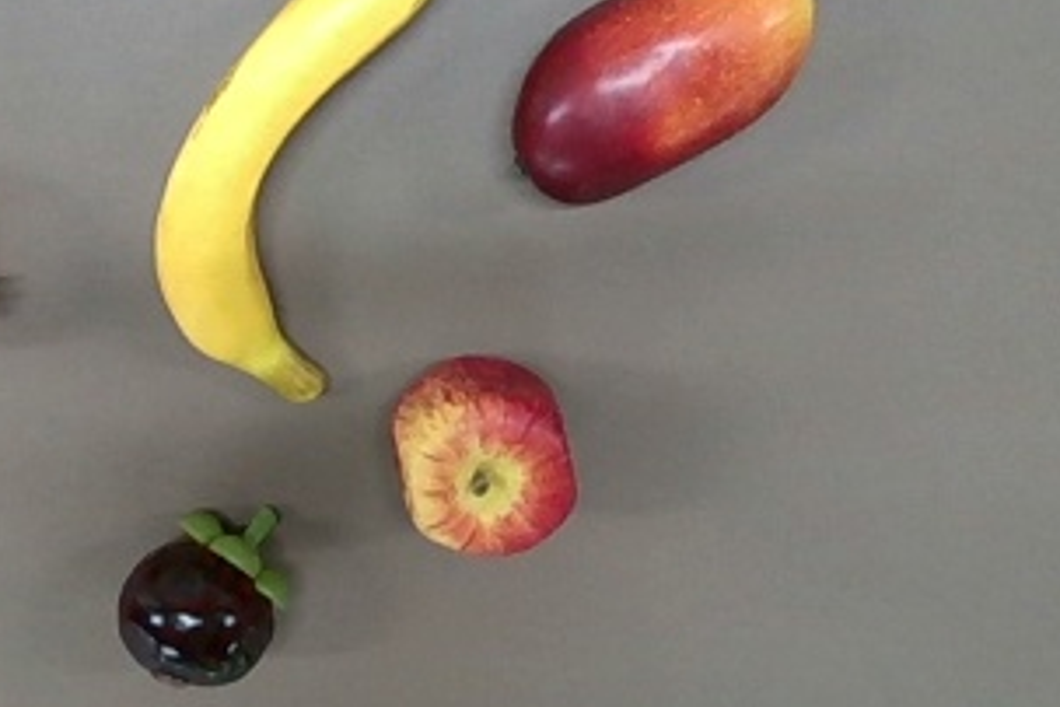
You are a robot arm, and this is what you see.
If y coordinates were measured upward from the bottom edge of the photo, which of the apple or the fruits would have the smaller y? the fruits
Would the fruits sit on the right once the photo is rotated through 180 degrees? yes
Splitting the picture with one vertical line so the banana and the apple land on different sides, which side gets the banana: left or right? left
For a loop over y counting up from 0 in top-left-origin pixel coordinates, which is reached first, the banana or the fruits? the banana
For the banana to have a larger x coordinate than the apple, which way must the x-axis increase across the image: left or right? left
